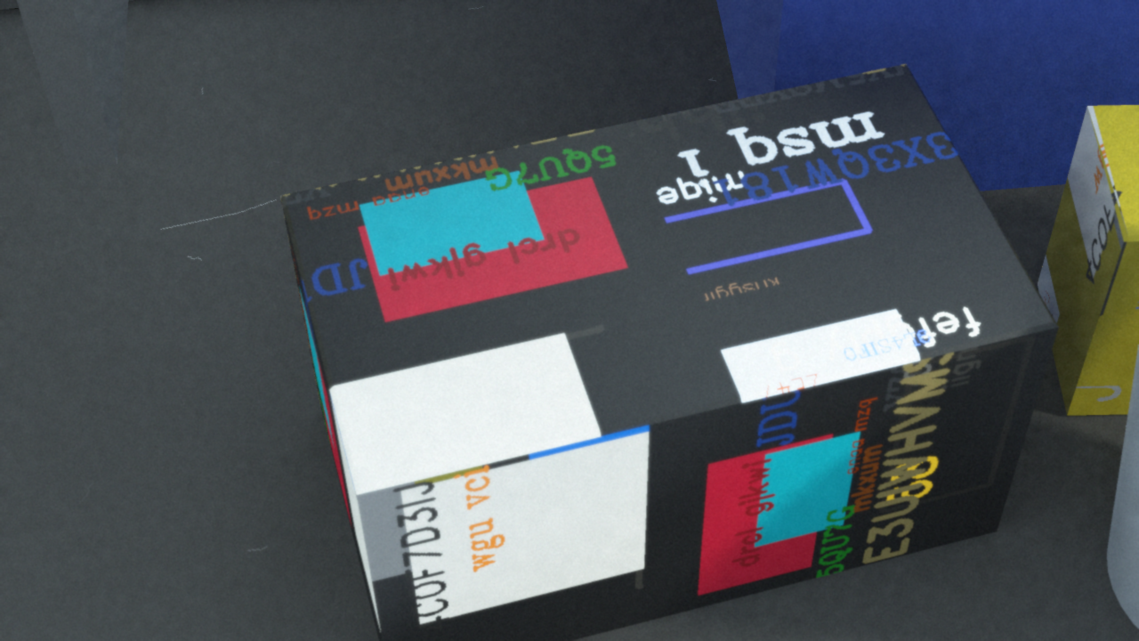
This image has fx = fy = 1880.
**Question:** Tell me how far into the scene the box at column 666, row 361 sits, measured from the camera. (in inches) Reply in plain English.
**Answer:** I'd estimate 12.9 inches.

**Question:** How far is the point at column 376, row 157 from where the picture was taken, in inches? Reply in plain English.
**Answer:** The point at column 376, row 157 sits about 17.8 inches away.

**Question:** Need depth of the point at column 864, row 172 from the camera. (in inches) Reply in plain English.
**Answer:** Approximately 14.0 inches.

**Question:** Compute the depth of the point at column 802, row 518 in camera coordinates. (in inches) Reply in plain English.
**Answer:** 14.1 inches or so.

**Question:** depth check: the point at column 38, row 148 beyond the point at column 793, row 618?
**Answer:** Yep.

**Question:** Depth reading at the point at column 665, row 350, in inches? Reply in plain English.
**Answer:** Around 12.9 inches.

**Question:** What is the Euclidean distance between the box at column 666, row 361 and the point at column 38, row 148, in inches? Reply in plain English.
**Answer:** It's about 7.9 inches.

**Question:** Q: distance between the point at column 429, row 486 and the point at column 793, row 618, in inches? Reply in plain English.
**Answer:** Looks like 3.7 inches.

